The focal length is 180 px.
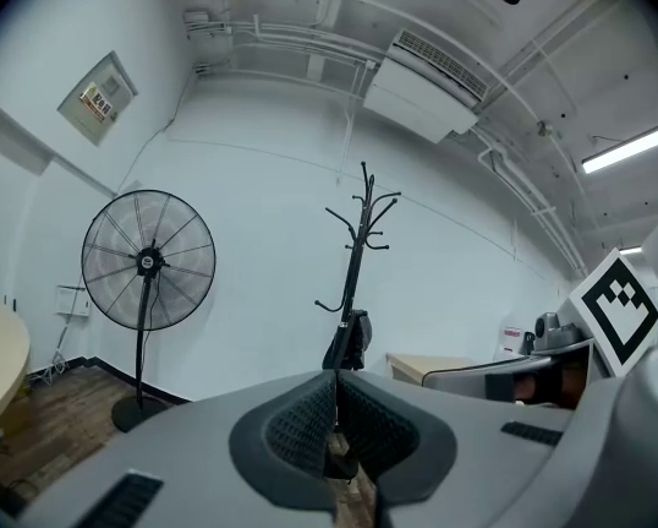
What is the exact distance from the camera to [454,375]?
108 mm

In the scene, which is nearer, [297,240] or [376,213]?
[297,240]

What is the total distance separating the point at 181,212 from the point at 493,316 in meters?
3.200

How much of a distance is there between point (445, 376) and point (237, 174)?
174.7 cm

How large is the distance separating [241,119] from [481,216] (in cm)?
293.1

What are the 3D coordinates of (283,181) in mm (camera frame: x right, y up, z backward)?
(-379, 681, -1469)

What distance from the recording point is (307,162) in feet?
5.065

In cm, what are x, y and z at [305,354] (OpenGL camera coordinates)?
(-18.2, -67.4, -128.5)

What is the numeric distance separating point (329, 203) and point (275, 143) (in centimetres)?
75.7

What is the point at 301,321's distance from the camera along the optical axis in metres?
1.324

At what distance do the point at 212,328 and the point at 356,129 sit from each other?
2246mm

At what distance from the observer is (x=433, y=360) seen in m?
1.315

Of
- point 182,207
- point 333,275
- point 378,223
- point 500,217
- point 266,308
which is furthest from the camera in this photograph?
point 500,217

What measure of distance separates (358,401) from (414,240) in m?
1.784

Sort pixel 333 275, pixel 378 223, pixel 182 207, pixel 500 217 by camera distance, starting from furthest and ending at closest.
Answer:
pixel 500 217, pixel 378 223, pixel 333 275, pixel 182 207

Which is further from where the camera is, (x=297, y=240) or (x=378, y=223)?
(x=378, y=223)

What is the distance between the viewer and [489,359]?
5.494 feet

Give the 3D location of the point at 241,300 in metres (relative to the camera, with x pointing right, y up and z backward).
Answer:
(-0.633, -0.258, -1.259)

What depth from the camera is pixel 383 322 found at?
57.31 inches

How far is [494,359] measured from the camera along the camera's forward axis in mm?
1704

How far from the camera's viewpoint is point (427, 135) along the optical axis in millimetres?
1654

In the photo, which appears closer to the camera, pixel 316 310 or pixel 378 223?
pixel 316 310

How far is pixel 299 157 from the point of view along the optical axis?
153.4 cm
